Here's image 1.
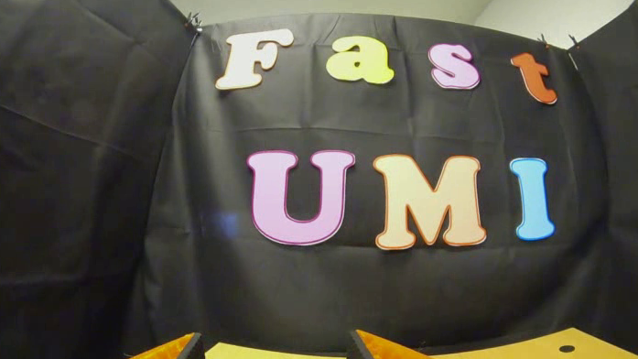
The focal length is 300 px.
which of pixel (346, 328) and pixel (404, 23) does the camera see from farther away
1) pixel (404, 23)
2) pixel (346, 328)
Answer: 1
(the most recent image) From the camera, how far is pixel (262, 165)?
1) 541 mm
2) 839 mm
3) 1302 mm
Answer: 2
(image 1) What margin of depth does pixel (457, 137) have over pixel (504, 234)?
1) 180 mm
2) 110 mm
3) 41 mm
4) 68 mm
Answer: 2
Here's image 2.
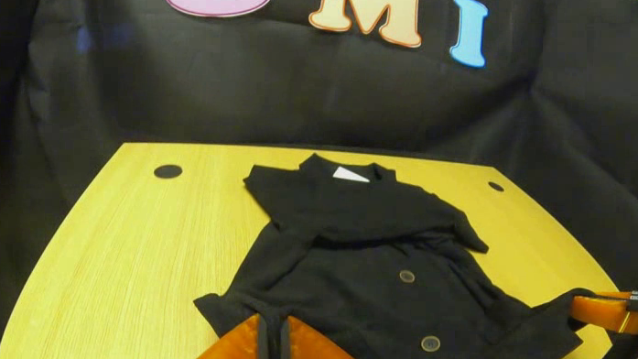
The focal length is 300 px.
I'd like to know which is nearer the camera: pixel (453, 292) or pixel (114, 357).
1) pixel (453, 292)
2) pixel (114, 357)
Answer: 2
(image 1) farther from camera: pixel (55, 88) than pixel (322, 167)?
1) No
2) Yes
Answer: 1
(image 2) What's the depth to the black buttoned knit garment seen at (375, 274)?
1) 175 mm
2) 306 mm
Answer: 2
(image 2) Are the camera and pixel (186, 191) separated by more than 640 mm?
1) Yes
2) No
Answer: 2
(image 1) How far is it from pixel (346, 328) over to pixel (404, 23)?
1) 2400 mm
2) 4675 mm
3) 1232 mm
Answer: 3
